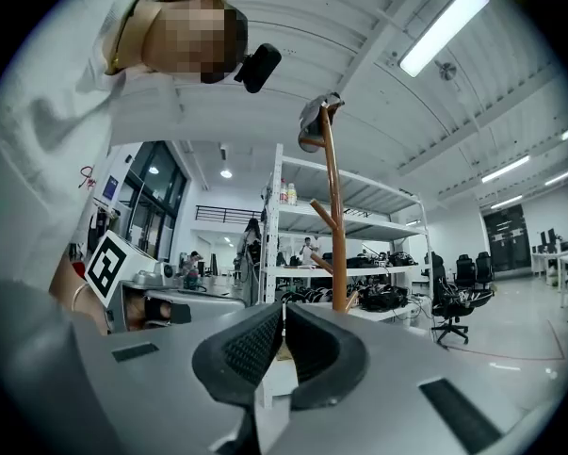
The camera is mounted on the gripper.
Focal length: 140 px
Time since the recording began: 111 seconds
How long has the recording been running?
111 seconds

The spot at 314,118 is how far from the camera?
The camera is 0.39 metres from the spot at 314,118.

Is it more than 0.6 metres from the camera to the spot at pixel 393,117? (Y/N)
Y

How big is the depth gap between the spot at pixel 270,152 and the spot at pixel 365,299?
By about 3.36 metres.

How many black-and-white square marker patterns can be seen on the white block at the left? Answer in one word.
One

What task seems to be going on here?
A person seems to be using a gripper near a brown stand with a grey item on top.

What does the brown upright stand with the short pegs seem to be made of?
It looks like wood.

